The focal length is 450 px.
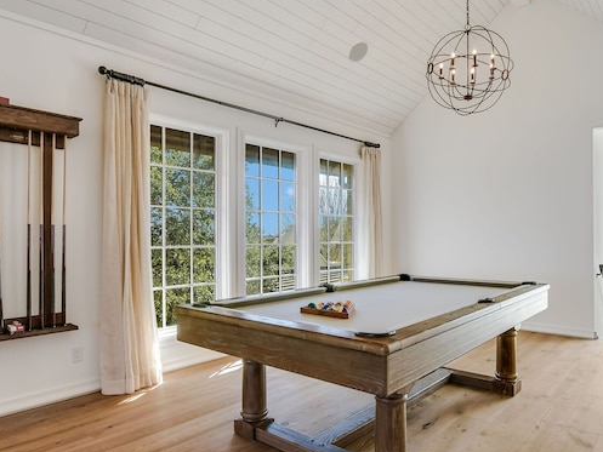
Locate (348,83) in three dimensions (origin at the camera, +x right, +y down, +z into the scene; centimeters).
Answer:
(54, -163, 505)

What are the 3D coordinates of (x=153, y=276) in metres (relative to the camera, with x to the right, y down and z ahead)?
(-1.25, 0.43, 3.88)

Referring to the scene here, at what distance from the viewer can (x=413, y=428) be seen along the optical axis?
263cm

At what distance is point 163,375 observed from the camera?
3.75 meters

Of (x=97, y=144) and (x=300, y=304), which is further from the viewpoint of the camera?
(x=97, y=144)

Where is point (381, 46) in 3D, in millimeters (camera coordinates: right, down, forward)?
(874, -1954, 4808)

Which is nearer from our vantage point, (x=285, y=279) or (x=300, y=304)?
(x=300, y=304)

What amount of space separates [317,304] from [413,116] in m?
4.35

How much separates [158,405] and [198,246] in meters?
1.47

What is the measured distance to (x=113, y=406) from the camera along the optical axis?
311 cm

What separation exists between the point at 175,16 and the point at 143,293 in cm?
216

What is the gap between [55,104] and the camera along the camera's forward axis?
3.25 m

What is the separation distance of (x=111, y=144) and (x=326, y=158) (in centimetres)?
270

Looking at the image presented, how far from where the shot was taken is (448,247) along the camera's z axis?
579cm

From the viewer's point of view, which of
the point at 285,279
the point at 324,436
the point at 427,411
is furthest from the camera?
the point at 285,279

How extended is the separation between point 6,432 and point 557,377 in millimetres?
3865

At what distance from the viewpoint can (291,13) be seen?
3.94 metres

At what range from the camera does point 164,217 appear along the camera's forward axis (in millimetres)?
3924

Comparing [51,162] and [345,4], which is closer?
[51,162]

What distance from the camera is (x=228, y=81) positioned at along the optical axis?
4273mm

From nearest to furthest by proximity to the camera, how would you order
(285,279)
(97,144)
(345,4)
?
(97,144)
(345,4)
(285,279)

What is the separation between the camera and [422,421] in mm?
2733

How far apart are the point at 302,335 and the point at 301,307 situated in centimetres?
68
